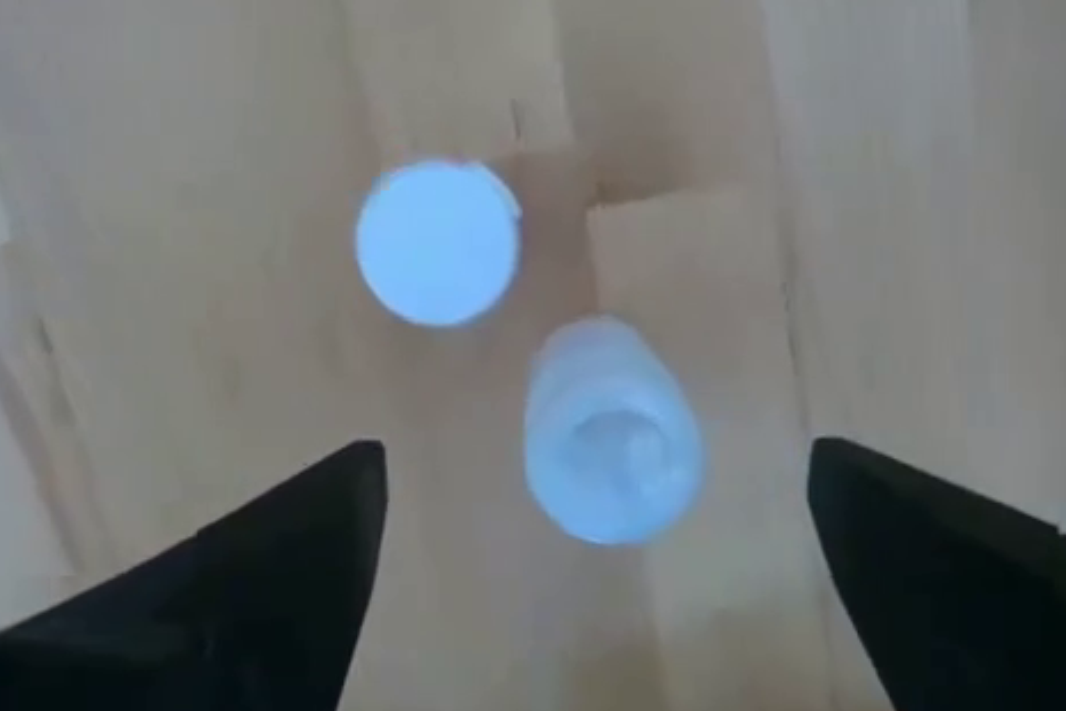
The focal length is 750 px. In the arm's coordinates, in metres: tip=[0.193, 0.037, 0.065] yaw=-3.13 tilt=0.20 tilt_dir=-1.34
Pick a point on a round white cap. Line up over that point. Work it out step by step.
Round white cap: at (439, 239)
Spot straight below the gripper: (591, 450)
Gap right in the picture ≈ -0.025 m
Gap up in the picture ≈ 0.035 m
Picture right, in the arm's axes = (cos(yaw), sin(yaw)) = (cos(-3.13), sin(-3.13)) = (-1.000, -0.012)
Picture up, in the arm's axes = (-sin(yaw), cos(yaw)) = (0.012, -1.000)
Move = gap right * picture right + gap up * picture up = -0.025 * (-1.000, -0.012) + 0.035 * (0.012, -1.000) = (0.025, -0.035) m
Goal = tip + move = (0.193, 0.037) + (0.025, -0.035) = (0.218, 0.002) m
Distance to move = sqrt(0.025^2 + (-0.035)^2) = 0.043 m
Lined up to begin with (within 0.02 m)? 0.043 >= 0.02, so no
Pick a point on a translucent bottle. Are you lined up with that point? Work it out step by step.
Translucent bottle: at (610, 432)
Spot straight below the gripper: (591, 450)
Gap right in the picture ≈ 0.004 m
Gap up in the picture ≈ 0.003 m
Picture right, in the arm's axes = (cos(yaw), sin(yaw)) = (cos(-3.13), sin(-3.13)) = (-1.000, -0.012)
Picture up, in the arm's axes = (-sin(yaw), cos(yaw)) = (0.012, -1.000)
Move = gap right * picture right + gap up * picture up = 0.004 * (-1.000, -0.012) + 0.003 * (0.012, -1.000) = (-0.004, -0.003) m
Goal = tip + move = (0.193, 0.037) + (-0.004, -0.003) = (0.189, 0.034) m
Distance to move = sqrt((-0.004)^2 + (-0.003)^2) = 0.005 m
Lined up (within 0.02 m)? 0.005 < 0.02, so yes
